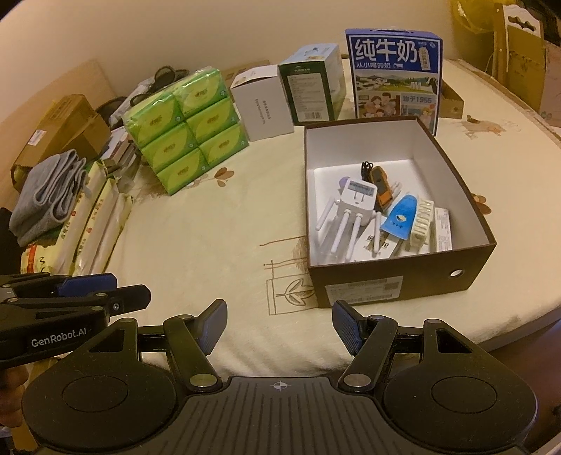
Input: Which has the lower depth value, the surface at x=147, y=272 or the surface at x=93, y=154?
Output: the surface at x=147, y=272
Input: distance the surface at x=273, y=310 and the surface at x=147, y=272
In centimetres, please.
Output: 30.0 cm
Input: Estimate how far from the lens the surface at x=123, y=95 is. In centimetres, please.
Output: 116.8 cm
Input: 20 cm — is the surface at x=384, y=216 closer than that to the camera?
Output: no
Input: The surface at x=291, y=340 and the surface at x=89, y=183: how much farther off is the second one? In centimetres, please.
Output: 16.8 cm
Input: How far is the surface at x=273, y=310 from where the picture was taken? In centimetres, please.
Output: 39.9 cm
